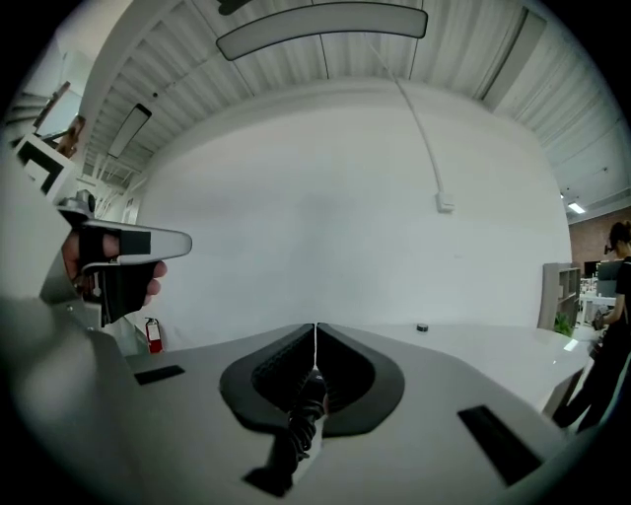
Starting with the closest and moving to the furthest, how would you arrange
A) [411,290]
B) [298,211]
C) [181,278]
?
[411,290], [298,211], [181,278]

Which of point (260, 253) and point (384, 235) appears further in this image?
point (260, 253)

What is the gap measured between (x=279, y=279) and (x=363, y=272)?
15.72 inches

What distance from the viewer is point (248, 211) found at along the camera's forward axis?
800mm

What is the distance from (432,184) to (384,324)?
736mm

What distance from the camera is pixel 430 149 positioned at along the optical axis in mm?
638

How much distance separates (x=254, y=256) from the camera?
756 mm

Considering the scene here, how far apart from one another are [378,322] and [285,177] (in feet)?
2.886

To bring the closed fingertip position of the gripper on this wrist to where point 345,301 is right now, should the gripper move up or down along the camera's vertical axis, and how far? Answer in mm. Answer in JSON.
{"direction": "down", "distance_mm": 175}

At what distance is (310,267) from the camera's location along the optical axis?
2.272 ft

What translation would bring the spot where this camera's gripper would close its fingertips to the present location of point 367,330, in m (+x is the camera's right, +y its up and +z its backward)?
(0.221, -0.279, -0.448)

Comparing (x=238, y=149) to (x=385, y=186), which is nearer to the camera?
(x=385, y=186)

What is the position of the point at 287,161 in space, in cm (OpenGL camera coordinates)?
(-16.5, 52.8, -79.4)

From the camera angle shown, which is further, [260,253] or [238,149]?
[238,149]

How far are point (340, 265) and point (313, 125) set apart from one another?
2.942ft

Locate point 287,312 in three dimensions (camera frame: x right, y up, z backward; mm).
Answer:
(-135, -298, -685)

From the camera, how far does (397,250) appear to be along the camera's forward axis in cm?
62.6

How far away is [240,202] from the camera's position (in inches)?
32.34

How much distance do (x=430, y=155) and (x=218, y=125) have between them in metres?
1.752

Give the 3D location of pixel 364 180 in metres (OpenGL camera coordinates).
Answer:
(0.248, 0.358, -0.694)

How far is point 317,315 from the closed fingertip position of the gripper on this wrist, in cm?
60.3

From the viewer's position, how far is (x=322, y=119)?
0.791 meters

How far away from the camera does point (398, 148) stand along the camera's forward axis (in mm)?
676

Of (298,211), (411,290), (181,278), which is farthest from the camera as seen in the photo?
(181,278)

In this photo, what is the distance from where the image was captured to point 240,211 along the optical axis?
81.3cm

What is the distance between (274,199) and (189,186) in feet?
2.874

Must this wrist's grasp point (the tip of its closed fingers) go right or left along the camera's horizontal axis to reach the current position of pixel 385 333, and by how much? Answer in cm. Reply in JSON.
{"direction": "right", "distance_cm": 28.0}
